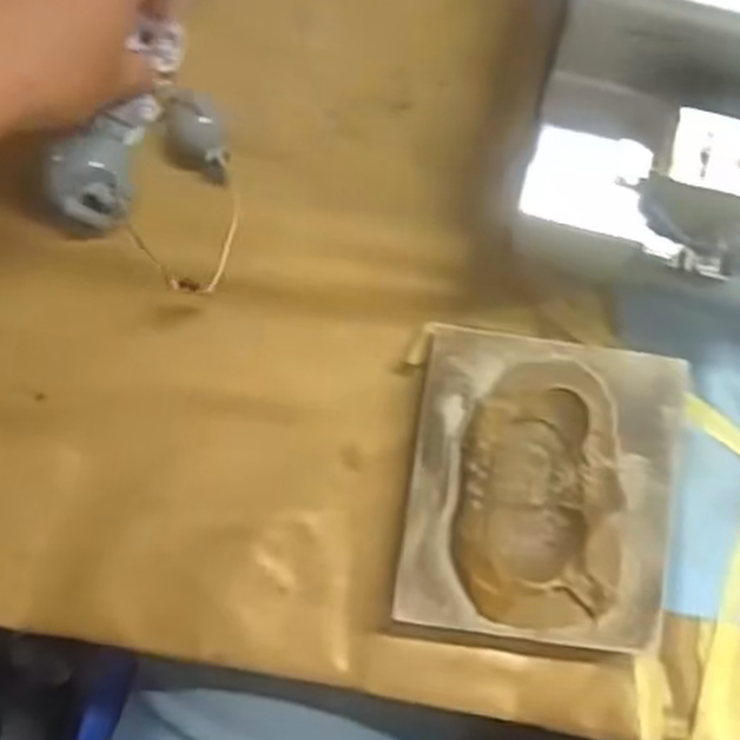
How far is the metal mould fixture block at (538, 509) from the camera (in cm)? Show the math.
Endpoints: (557, 340), (517, 645)
True size ~ 12.3 cm
Apparent size = sqrt((557 - 517)**2 + (645 - 340)**2) = 308 px
Focal length ~ 950 px
Distance from the camera = focal length * true size / apparent size = 950 * 12.3 / 308 = 37.9 cm
